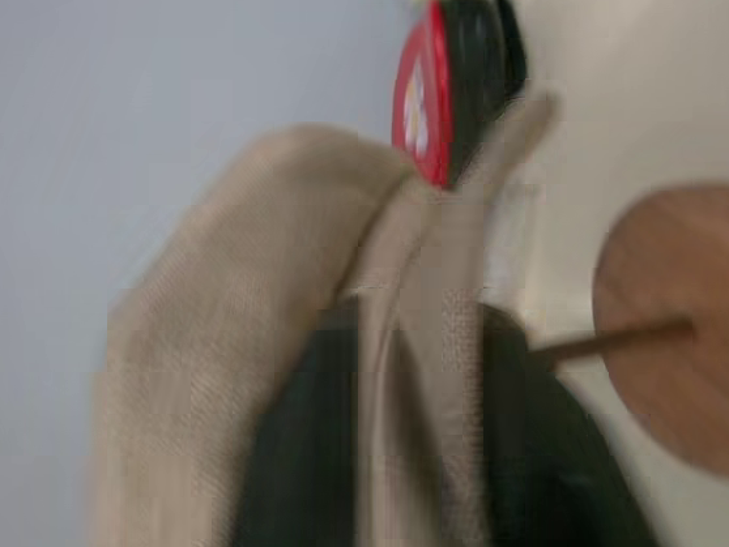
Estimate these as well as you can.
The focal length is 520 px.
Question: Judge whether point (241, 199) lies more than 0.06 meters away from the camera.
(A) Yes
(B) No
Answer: A

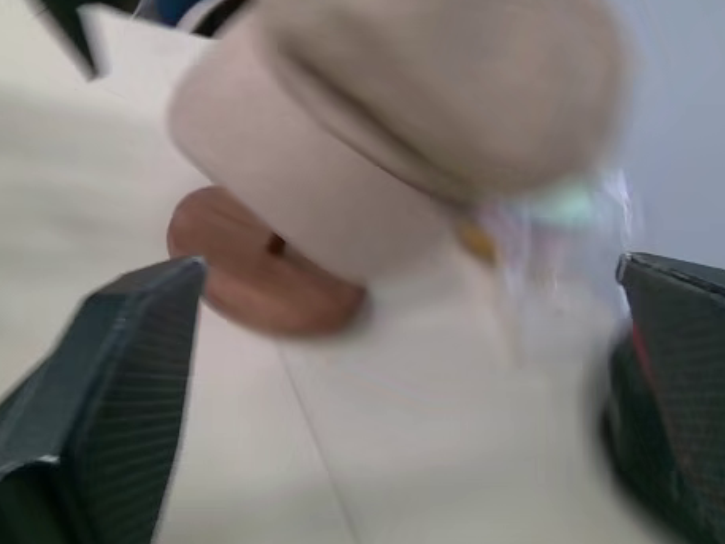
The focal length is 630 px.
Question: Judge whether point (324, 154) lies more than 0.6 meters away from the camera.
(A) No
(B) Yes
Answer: A

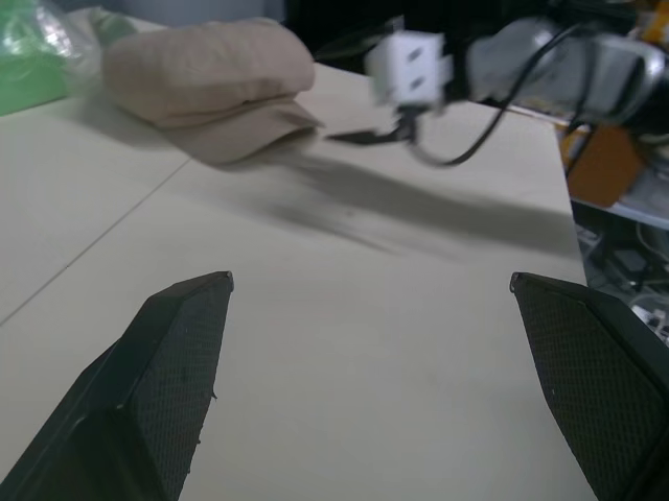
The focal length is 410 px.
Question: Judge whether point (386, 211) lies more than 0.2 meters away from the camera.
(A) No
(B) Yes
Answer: B

